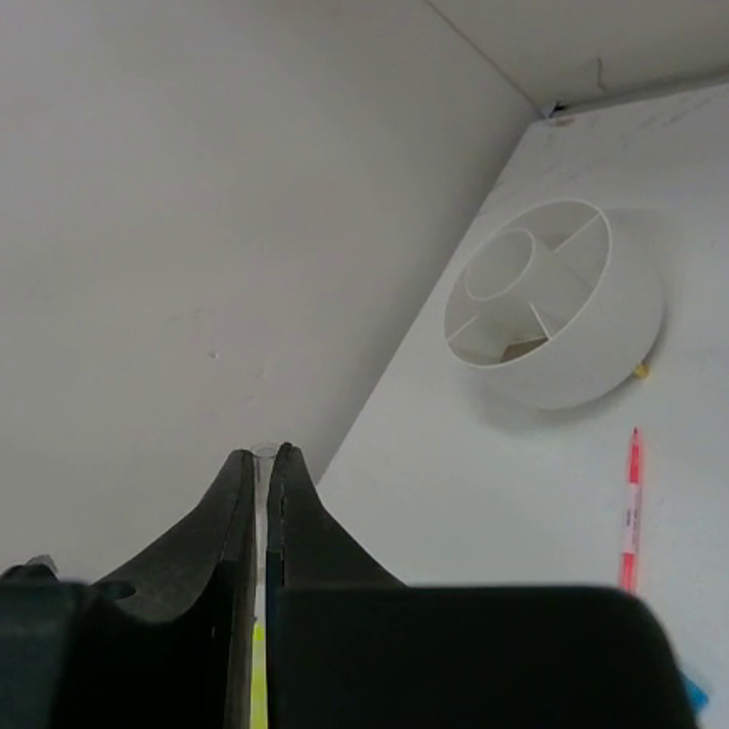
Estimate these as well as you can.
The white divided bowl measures 5.4 inches across.
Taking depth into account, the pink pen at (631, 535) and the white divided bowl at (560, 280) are 7.0 inches apart.
